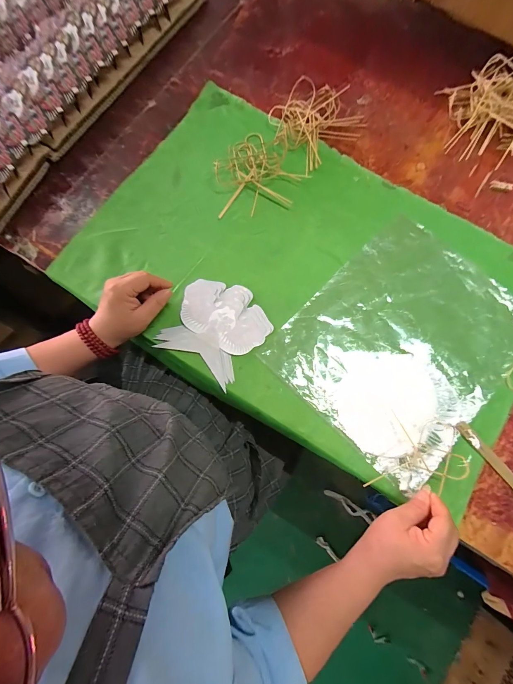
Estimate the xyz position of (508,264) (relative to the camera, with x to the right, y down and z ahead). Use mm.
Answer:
(410, -120, 462)

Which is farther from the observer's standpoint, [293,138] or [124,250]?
[293,138]

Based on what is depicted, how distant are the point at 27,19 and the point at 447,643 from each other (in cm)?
191.6

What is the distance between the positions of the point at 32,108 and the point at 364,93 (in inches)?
22.31

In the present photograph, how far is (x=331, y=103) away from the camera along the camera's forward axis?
530 millimetres

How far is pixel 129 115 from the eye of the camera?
0.544 m

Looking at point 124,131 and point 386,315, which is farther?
point 124,131

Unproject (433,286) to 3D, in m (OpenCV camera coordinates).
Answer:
(0.278, -0.081, 0.444)

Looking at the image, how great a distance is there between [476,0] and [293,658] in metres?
1.024

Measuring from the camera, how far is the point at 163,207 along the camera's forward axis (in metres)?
0.496

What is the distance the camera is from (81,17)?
53.4 centimetres

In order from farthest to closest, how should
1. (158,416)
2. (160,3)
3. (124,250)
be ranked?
(160,3), (124,250), (158,416)

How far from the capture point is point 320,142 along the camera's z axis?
533 mm

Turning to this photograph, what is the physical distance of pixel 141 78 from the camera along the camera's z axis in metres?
0.569

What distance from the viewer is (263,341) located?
418mm

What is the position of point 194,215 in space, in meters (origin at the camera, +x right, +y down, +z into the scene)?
(-0.099, -0.200, 0.488)

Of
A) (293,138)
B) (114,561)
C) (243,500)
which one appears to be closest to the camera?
(114,561)

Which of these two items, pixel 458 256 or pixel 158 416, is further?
pixel 458 256

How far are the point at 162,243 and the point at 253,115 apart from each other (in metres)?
0.298

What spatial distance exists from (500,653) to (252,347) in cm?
122.0

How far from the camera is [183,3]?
62.3cm

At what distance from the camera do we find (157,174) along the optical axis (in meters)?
0.511

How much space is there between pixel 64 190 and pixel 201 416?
0.446 m
